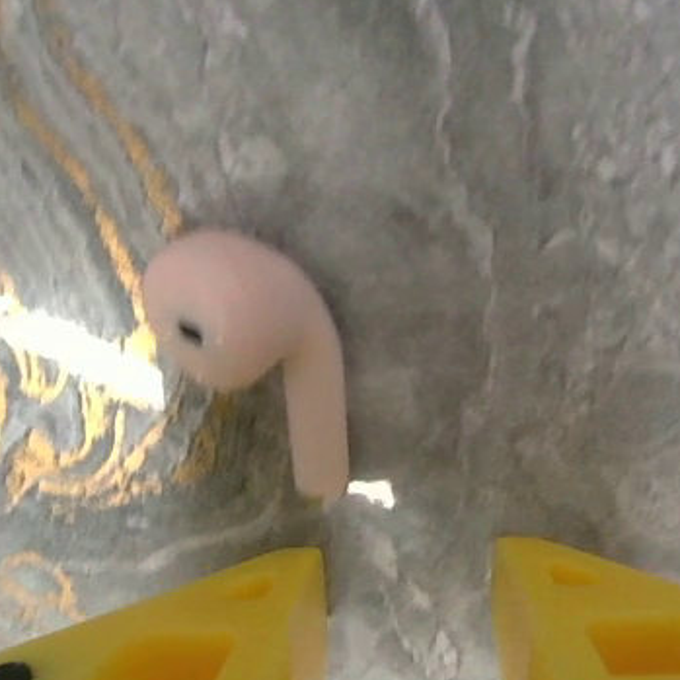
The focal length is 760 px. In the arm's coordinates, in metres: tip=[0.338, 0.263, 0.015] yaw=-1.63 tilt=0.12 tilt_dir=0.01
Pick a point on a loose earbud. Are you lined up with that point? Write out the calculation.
Loose earbud: pixel (242, 326)
Where the gripper would land: (408, 574)
Error right in the picture ≈ -0.015 m
Error up in the picture ≈ 0.036 m
Picture right, in the arm's axes = (cos(yaw), sin(yaw)) = (cos(-1.63), sin(-1.63)) = (-0.059, -0.998)
Picture up, in the arm's axes = (-sin(yaw), cos(yaw)) = (0.998, -0.059)
Move = error right * picture right + error up * picture up = -0.015 * (-0.059, -0.998) + 0.036 * (0.998, -0.059) = (0.037, 0.013) m
New position = tip + move = (0.338, 0.263) + (0.037, 0.013) = (0.375, 0.276) m
Length of the move = sqrt(0.037^2 + 0.013^2) = 0.039 m
Lined up (within 0.02 m)? 0.039 >= 0.02, so no
